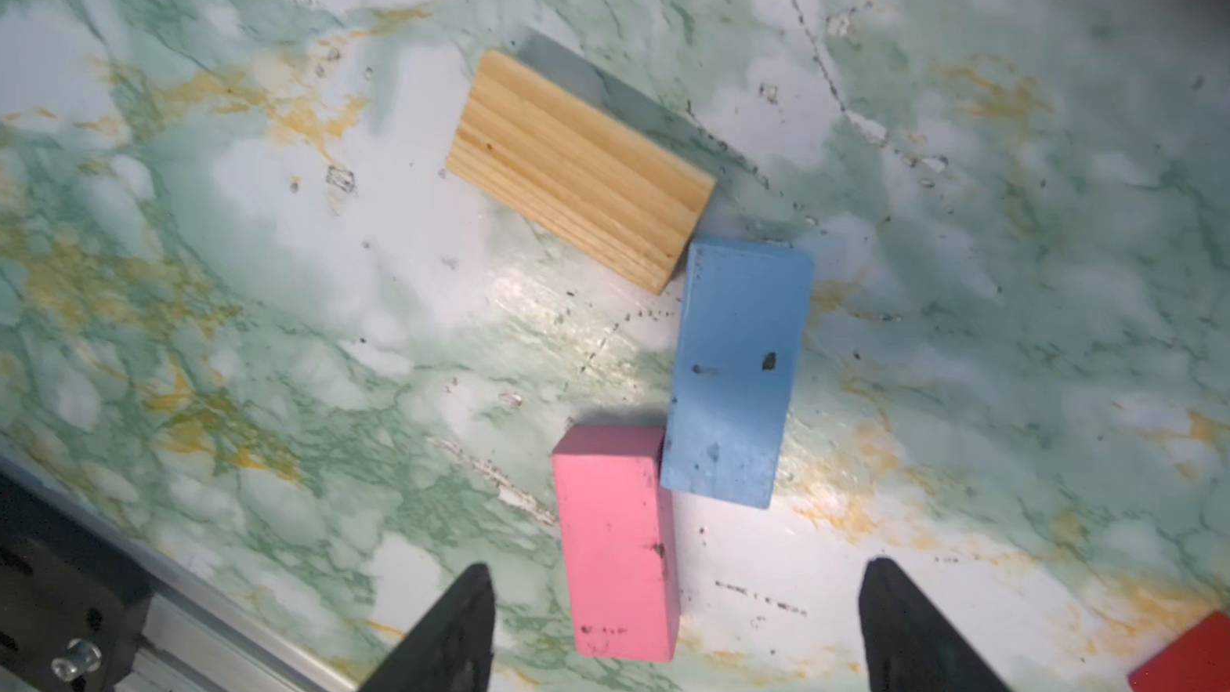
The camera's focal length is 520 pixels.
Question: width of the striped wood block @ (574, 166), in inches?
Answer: 1.2

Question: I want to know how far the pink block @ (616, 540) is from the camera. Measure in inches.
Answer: 5.6

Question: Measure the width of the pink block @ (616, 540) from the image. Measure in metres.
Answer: 0.031

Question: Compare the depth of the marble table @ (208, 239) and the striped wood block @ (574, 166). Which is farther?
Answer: marble table

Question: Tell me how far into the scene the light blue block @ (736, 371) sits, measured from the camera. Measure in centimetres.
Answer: 12.7

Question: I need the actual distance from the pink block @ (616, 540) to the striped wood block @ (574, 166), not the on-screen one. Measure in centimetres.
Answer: 9.2

